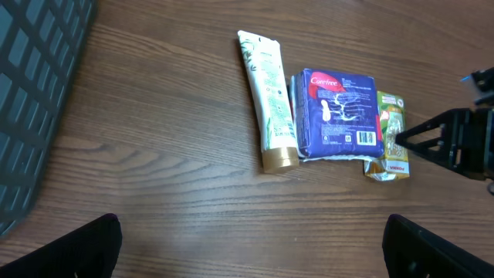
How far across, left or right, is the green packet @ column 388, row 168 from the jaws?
Right: 0.207 meters.
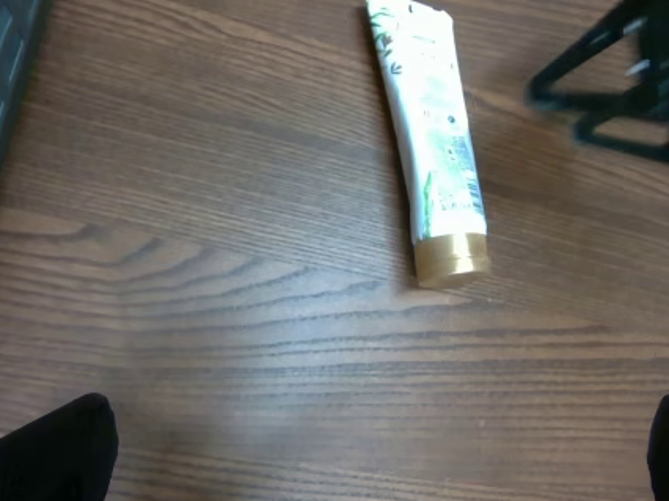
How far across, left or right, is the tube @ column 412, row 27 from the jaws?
Right: 0.026 meters.
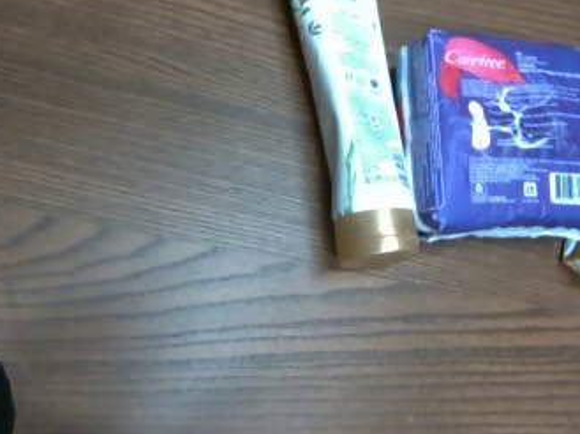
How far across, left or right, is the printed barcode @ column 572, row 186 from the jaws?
Right: 0.166 meters.
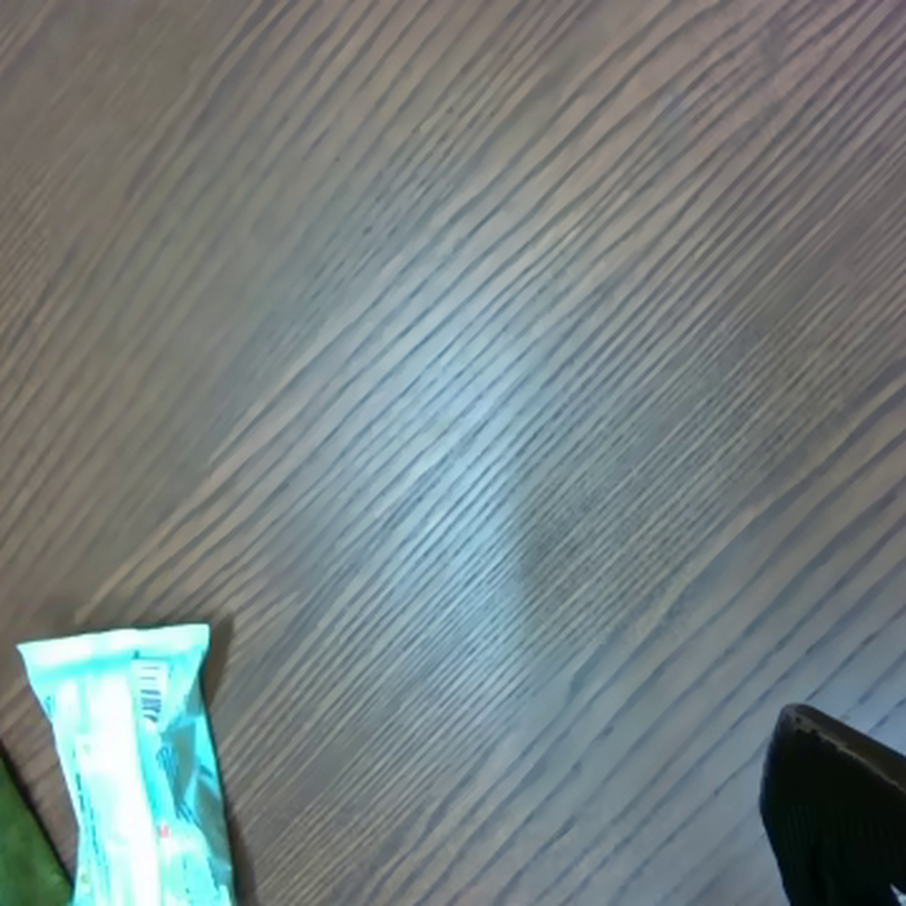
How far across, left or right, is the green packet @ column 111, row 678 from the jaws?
Left: 0.105 meters.
